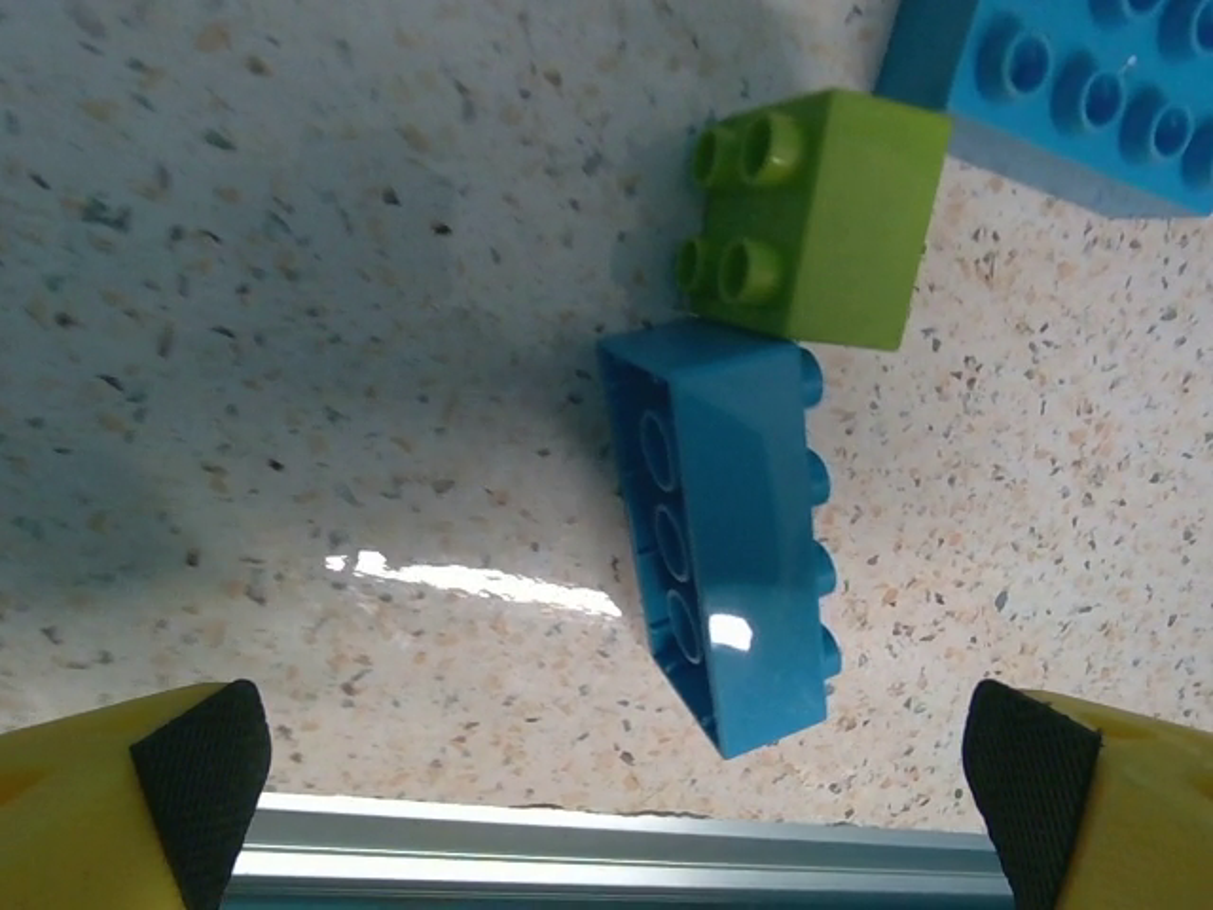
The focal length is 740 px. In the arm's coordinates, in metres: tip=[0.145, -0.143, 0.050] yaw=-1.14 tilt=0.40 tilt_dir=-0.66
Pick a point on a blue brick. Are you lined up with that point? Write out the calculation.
Blue brick: pixel (730, 533)
Spot straight below the gripper: (535, 583)
Gap right in the picture: about 0.021 m
Gap up in the picture: about 0.019 m
Picture right, in the arm's axes = (cos(yaw), sin(yaw)) = (cos(-1.14), sin(-1.14)) = (0.418, -0.909)
Picture up, in the arm's axes = (-sin(yaw), cos(yaw)) = (0.909, 0.418)
Move = gap right * picture right + gap up * picture up = 0.021 * (0.418, -0.909) + 0.019 * (0.909, 0.418) = (0.026, -0.011) m
Target = tip + move = (0.145, -0.143) + (0.026, -0.011) = (0.171, -0.154) m
Length of the move = sqrt(0.026^2 + (-0.011)^2) = 0.028 m
Lined up (within 0.02 m)? 0.028 >= 0.02, so no
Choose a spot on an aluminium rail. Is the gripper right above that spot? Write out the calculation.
Aluminium rail: pixel (626, 842)
Spot straight below the gripper: (535, 583)
Gap right in the picture: about 0.017 m
Gap up in the picture: about -0.063 m
Picture right, in the arm's axes = (cos(yaw), sin(yaw)) = (cos(-1.14), sin(-1.14)) = (0.418, -0.909)
Picture up, in the arm's axes = (-sin(yaw), cos(yaw)) = (0.909, 0.418)
Move = gap right * picture right + gap up * picture up = 0.017 * (0.418, -0.909) + (-0.063) * (0.909, 0.418) = (-0.050, -0.042) m
Target = tip + move = (0.145, -0.143) + (-0.050, -0.042) = (0.095, -0.185) m
Length of the move = sqrt((-0.050)^2 + (-0.042)^2) = 0.065 m
Lined up (within 0.02 m)? 0.065 >= 0.02, so no
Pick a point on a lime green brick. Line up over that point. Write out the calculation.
Lime green brick: pixel (815, 217)
Spot straight below the gripper: (535, 583)
Gap right in the picture: about 0.032 m
Gap up in the picture: about 0.061 m
Picture right, in the arm's axes = (cos(yaw), sin(yaw)) = (cos(-1.14), sin(-1.14)) = (0.418, -0.909)
Picture up, in the arm's axes = (-sin(yaw), cos(yaw)) = (0.909, 0.418)
Move = gap right * picture right + gap up * picture up = 0.032 * (0.418, -0.909) + 0.061 * (0.909, 0.418) = (0.069, -0.004) m
Target = tip + move = (0.145, -0.143) + (0.069, -0.004) = (0.214, -0.147) m
Length of the move = sqrt(0.069^2 + (-0.004)^2) = 0.069 m
Already lined up (within 0.02 m)? 0.069 >= 0.02, so no
